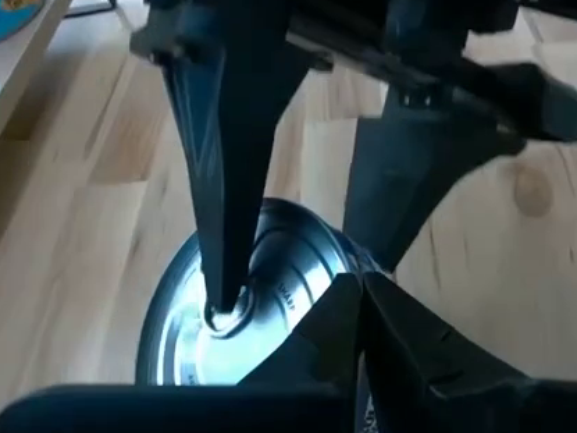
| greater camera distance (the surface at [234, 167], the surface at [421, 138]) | the surface at [421, 138] |
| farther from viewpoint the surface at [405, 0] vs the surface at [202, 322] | the surface at [202, 322] |
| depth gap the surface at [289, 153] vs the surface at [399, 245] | 0.10m |
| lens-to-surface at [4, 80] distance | 0.26m |
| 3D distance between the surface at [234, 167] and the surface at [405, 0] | 0.06m |
